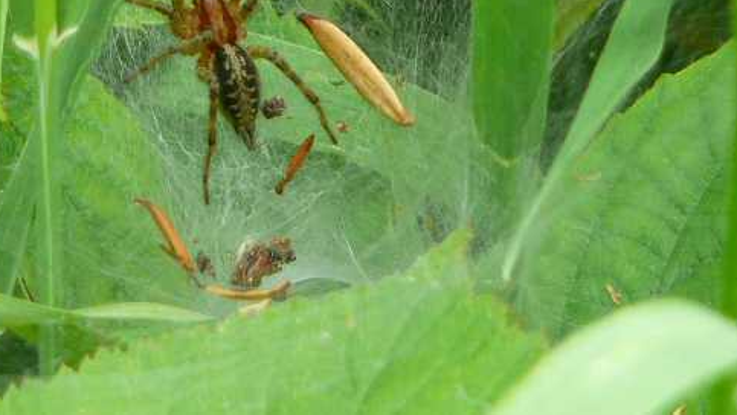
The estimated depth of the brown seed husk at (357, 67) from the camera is 9 inches.
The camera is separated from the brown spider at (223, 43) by 9 inches.
